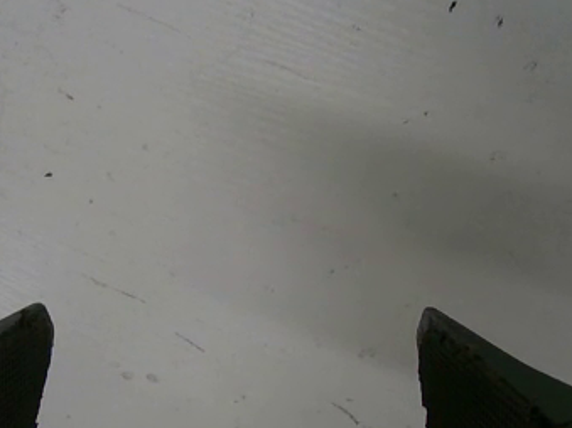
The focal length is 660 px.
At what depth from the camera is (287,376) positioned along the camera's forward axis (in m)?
0.301

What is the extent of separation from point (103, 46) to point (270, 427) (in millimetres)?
194

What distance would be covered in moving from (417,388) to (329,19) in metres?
0.155

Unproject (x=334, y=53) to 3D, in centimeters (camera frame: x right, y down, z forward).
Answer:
(1.6, -5.2, 21.9)

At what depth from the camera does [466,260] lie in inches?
9.44

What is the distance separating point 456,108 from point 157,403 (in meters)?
0.223

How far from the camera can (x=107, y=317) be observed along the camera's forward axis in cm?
32.3

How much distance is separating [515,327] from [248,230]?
108 mm

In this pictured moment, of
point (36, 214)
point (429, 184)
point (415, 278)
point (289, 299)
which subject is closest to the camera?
point (429, 184)

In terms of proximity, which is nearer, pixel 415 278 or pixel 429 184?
pixel 429 184

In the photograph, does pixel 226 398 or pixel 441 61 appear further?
pixel 226 398

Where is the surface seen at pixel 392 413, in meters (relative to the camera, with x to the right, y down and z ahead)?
(0.047, 0.088, 0.290)

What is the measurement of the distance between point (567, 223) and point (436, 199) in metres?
0.043

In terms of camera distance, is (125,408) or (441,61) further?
(125,408)

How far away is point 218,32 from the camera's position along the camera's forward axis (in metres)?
0.229

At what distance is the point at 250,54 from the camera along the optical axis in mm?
229

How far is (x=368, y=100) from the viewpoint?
0.223 m

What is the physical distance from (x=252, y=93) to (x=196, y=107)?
2.4 centimetres

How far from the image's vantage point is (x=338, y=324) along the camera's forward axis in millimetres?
275

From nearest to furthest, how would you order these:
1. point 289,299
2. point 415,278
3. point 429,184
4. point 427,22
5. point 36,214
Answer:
1. point 427,22
2. point 429,184
3. point 415,278
4. point 289,299
5. point 36,214

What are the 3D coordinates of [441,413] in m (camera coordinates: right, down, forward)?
(0.030, 0.039, 0.127)

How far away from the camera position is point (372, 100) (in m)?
0.223

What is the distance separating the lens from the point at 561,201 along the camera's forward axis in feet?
0.715
